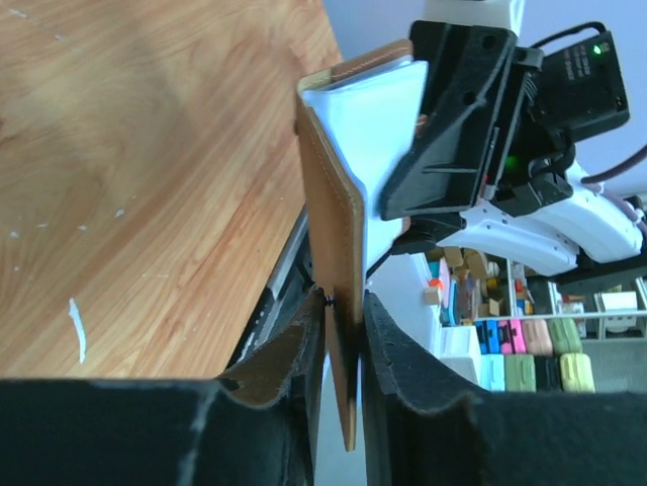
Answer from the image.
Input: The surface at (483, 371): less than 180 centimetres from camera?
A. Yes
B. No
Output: B
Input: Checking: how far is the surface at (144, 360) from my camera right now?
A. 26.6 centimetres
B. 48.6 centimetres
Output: A
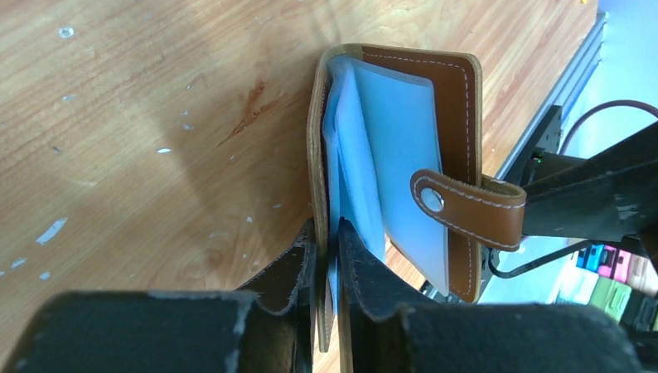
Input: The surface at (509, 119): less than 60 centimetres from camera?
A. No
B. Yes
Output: B
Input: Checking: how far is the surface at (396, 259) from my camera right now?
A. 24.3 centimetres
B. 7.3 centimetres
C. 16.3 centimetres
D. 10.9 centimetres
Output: A
